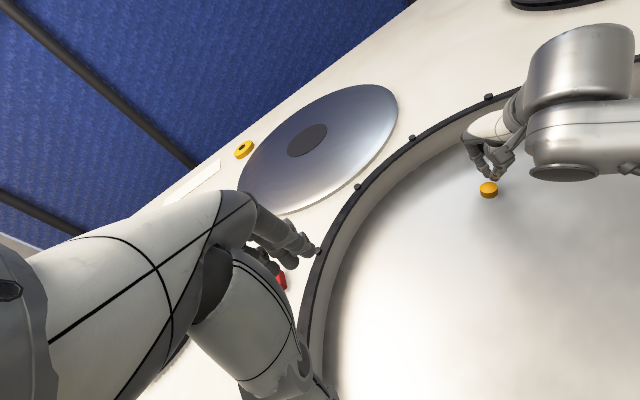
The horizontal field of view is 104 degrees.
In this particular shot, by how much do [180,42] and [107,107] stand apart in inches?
23.95

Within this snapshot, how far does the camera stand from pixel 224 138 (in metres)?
1.854

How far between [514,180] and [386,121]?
1.378 ft

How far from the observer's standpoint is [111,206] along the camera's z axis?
189.1cm

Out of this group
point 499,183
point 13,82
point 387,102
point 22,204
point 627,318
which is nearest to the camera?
point 627,318

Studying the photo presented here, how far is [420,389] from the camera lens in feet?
1.145

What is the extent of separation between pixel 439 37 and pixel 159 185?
1.990 meters

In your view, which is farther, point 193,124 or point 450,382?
point 193,124

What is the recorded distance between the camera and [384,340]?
1.348 feet

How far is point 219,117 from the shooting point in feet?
5.793

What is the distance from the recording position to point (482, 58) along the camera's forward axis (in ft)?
2.565

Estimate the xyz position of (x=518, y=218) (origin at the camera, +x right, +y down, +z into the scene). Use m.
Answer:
(0.333, 0.031, 0.423)

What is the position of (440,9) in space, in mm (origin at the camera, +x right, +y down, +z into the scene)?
(571, -902, 1195)

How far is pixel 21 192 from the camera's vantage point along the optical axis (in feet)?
5.487

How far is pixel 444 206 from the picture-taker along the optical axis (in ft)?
1.669

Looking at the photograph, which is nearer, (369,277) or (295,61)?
(369,277)

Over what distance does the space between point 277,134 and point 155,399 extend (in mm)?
1008

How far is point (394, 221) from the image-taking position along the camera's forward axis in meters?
0.548

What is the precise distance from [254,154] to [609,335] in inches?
45.97

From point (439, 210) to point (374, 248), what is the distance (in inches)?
5.97

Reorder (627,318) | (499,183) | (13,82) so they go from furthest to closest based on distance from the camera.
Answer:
(13,82), (499,183), (627,318)

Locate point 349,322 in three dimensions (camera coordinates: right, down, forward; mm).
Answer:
(54, 223, 459)

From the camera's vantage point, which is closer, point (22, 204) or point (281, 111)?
point (281, 111)
